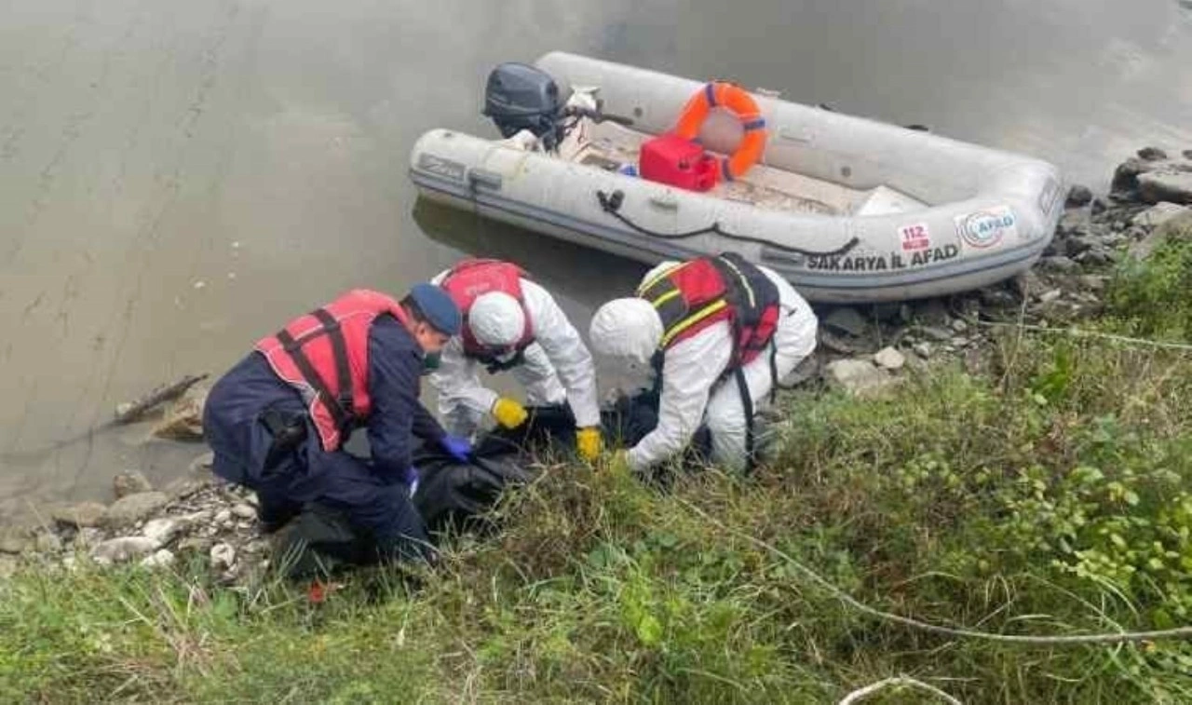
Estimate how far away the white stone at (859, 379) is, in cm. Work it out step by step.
Edges: (824, 378), (895, 378)
Actual size ≈ 32.5 cm
Apparent size = 895 - 824 = 71 px
Focal length ≈ 1010 px
Depth = focal length * actual size / apparent size = 1010 * 32.5 / 71 = 462.3 cm
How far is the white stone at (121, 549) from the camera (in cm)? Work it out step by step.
Edges: (91, 555), (160, 543)
Actual size ≈ 26.0 cm
Apparent size = sqrt((160 - 91)^2 + (555 - 543)^2) = 70 px
Depth = focal length * actual size / apparent size = 1010 * 26.0 / 70 = 375.1 cm
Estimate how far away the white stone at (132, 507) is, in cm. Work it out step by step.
Edges: (103, 519), (168, 497)
Actual size ≈ 28.3 cm
Apparent size = sqrt((168 - 103)^2 + (519 - 497)^2) = 69 px
Depth = focal length * actual size / apparent size = 1010 * 28.3 / 69 = 414.2 cm
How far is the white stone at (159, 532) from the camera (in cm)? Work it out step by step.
Edges: (141, 530), (181, 530)
Actual size ≈ 15.5 cm
Apparent size = 181 - 141 = 40 px
Depth = focal length * actual size / apparent size = 1010 * 15.5 / 40 = 391.4 cm
